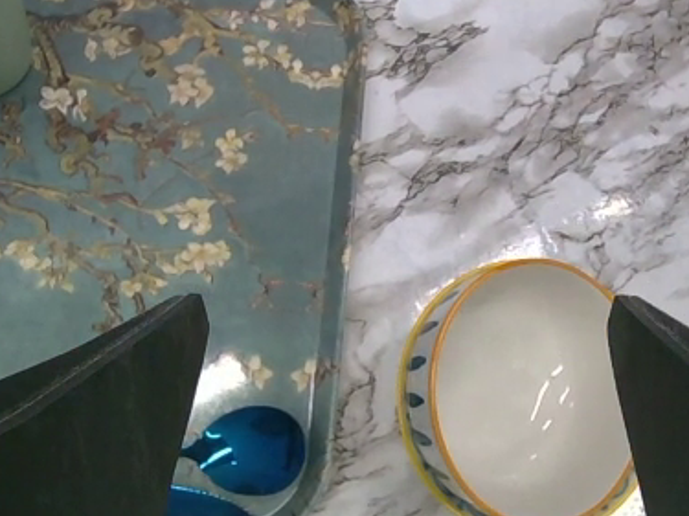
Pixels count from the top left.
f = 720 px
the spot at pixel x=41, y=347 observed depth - 0.361 metres.
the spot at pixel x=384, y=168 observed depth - 0.398 metres.
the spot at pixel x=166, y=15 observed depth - 0.411 metres.
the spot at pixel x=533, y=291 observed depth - 0.347 metres.
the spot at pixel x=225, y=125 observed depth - 0.395 metres.
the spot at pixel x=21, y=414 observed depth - 0.094 metres.
